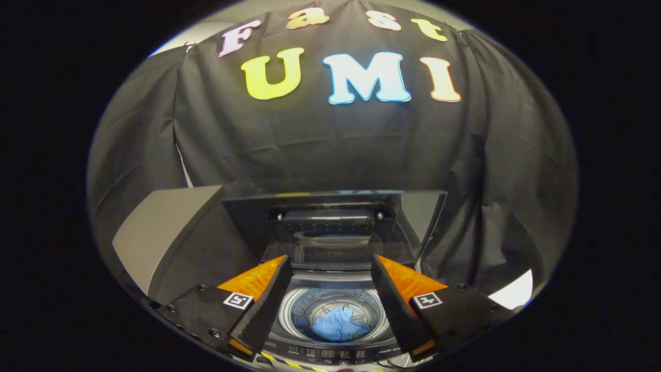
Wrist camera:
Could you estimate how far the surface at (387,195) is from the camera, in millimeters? 222
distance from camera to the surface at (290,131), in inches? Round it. 28
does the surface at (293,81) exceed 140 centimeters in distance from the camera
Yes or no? no
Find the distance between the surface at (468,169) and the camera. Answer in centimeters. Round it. 71
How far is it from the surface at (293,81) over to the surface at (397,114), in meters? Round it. 0.49
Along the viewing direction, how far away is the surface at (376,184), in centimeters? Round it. 83
